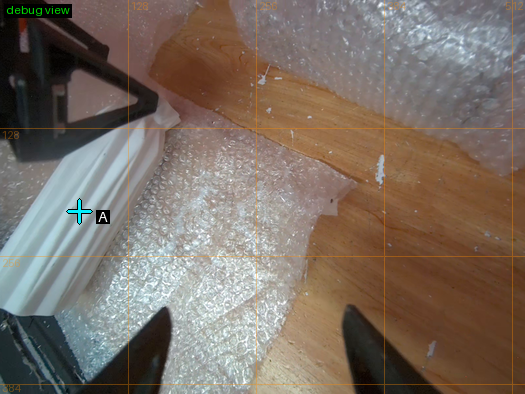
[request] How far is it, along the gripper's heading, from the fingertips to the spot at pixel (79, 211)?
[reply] 5.3 inches
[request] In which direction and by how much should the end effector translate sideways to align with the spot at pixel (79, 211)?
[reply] 7.5 inches left
